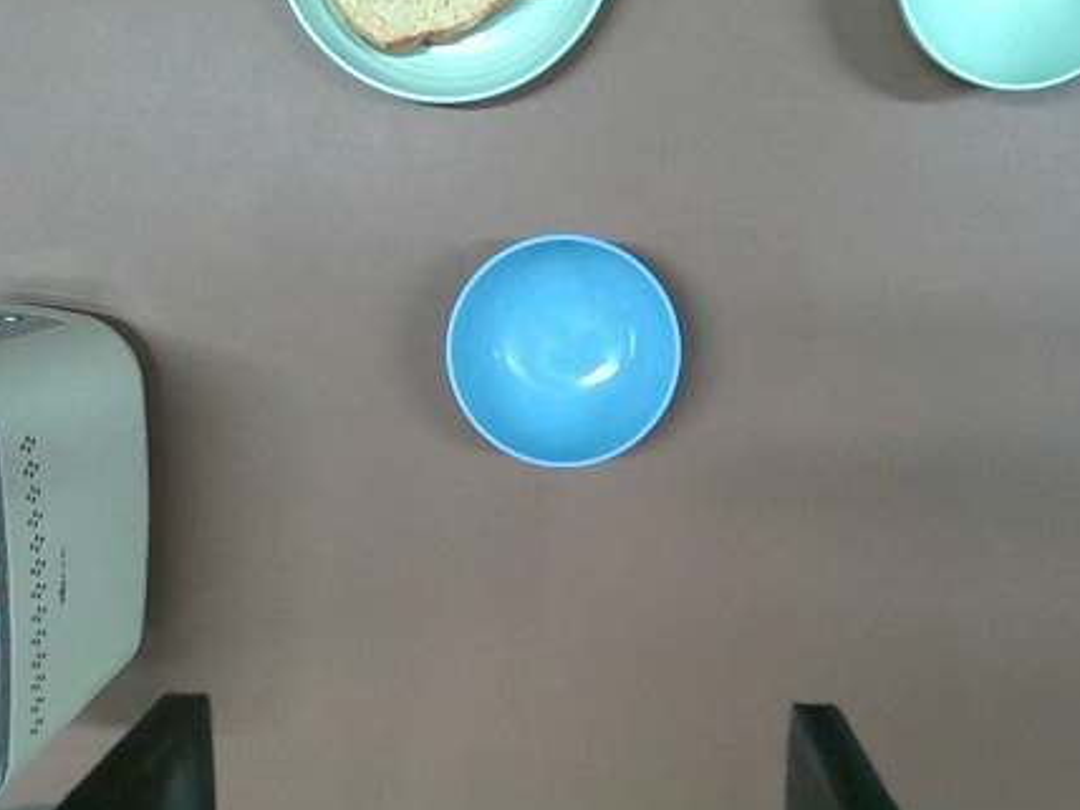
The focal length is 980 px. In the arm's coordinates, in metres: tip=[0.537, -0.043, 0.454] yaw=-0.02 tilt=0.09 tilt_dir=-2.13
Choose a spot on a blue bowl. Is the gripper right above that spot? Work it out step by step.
Blue bowl: at (563, 349)
Where the gripper would land: (579, 368)
Gap right in the image: about -0.009 m
Gap up in the image: about 0.012 m
Image right, in the arm's axes = (cos(yaw), sin(yaw)) = (cos(-0.02), sin(-0.02)) = (1.000, -0.020)
Image up, in the arm's axes = (-sin(yaw), cos(yaw)) = (0.020, 1.000)
Move = gap right * image right + gap up * image up = -0.009 * (1.000, -0.020) + 0.012 * (0.020, 1.000) = (-0.009, 0.012) m
Goal = tip + move = (0.537, -0.043) + (-0.009, 0.012) = (0.528, -0.031) m
Length of the move = sqrt((-0.009)^2 + 0.012^2) = 0.015 m
Lined up (within 0.02 m)? 0.015 < 0.02, so yes
